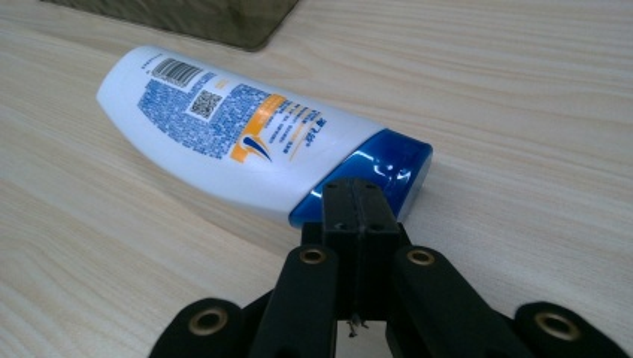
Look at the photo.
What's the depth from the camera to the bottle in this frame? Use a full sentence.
The depth of the bottle is 13.3 centimeters.
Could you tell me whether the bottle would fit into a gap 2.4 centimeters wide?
no
